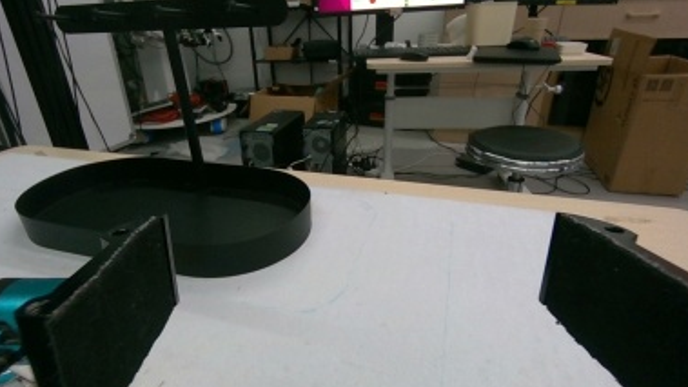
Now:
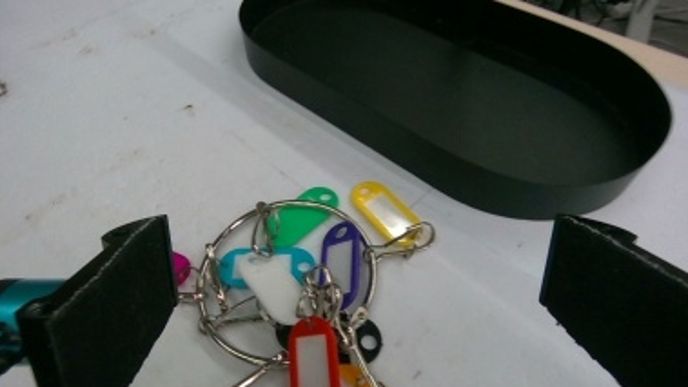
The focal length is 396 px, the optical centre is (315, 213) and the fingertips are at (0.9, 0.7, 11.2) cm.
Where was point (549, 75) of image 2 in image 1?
[260, 197]
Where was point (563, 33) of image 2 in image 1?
[258, 172]
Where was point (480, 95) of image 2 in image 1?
[215, 217]
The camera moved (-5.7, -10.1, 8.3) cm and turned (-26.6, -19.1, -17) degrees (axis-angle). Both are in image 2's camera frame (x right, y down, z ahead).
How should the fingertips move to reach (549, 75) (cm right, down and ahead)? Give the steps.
In image 1: (260, 197)
Lens distortion: small
Corrected for the turn = (260, 197) rotated by (26.6, 19.1, 17) degrees = (435, -3)
Parallax in x = 435 − 549 = -114 px
Pixels from centre = 435 − 315 = 120 px
Depth = (focal length × move right − pixels from centre × move ahead) / parallax = (396 × (-5.7) − 120 × 8.3) / (-114) = (-2257.2 − 996) / (-114) = -3253.2 / (-114) = 28.5 cm
Right of the camera ≈ 16.9 cm
Down from the camera ≈ -10.1 cm
Offset = (right, down, depth) − fingertips = (16.9, -10.1, 28.5) − (0.9, 0.7, 11.2) = (16.0, -10.8, 17.3) cm
Would closing now pinch that exact spot? no
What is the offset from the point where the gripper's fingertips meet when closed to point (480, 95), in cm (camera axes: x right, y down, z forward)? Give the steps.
In image 1: (215, 217)
Lens distortion: small
Corrected for the turn = (215, 217) rotated by (26.6, 19.1, 17) degrees = (379, 10)
Parallax in x = 379 − 480 = -101 px
Pixels from centre = 379 − 315 = 64 px
Depth = (focal length × move right − pixels from centre × move ahead) / parallax = (396 × (-5.7) − 64 × 8.3) / (-101) = (-2257.2 − 531.2) / (-101) = -2788.4 / (-101) = 27.6 cm
Right of the camera = (x − centre x) × depth / focal length = (480 − 315) × 27.6 / 396 = 11.5 cm
Down from the camera = (y − centre y) × depth / focal length = (95 − 213) × 27.6 / 396 = -8.2 cm
Offset = (right, down, depth) − fingertips = (11.5, -8.2, 27.6) − (0.9, 0.7, 11.2) = (10.6, -8.9, 16.4) cm
Would closing now pinch that exact spot? no
